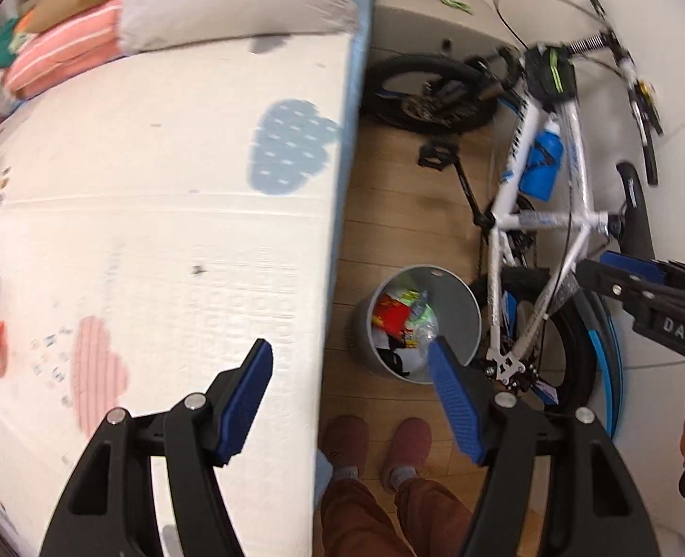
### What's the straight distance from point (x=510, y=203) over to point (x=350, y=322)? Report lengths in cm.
~50.7 cm

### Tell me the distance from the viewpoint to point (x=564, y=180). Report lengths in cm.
~43.6 cm

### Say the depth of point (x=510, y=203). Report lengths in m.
~0.558 m

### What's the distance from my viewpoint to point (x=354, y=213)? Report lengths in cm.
~85.9 cm

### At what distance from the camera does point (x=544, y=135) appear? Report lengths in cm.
~43.7 cm

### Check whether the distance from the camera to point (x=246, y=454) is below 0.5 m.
Yes

